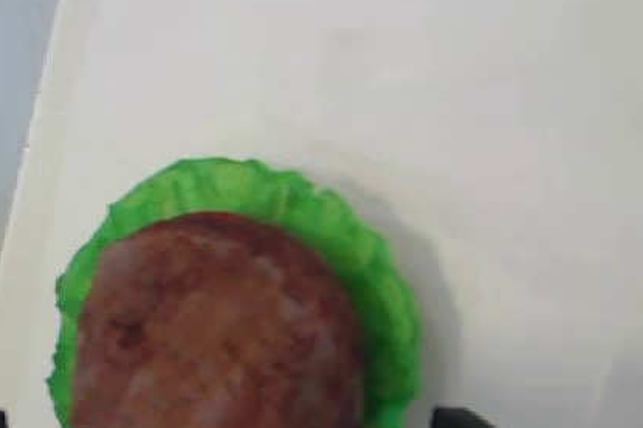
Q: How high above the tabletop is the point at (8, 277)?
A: Relative to the tabletop, the height of the point at (8, 277) is 0.0 cm.
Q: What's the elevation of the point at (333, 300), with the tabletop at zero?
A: Measured up from the tabletop, the point at (333, 300) is at 3.7 cm.
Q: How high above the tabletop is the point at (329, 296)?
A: Relative to the tabletop, the height of the point at (329, 296) is 3.7 cm.
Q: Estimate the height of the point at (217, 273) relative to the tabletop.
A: Relative to the tabletop, the height of the point at (217, 273) is 5.7 cm.
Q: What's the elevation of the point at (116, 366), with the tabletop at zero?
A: Relative to the tabletop, the height of the point at (116, 366) is 6.6 cm.
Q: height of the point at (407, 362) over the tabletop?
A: Relative to the tabletop, the height of the point at (407, 362) is 2.4 cm.
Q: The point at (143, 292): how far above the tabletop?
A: Relative to the tabletop, the height of the point at (143, 292) is 6.3 cm.
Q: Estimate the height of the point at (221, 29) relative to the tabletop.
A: Measured up from the tabletop, the point at (221, 29) is at 0.0 cm.
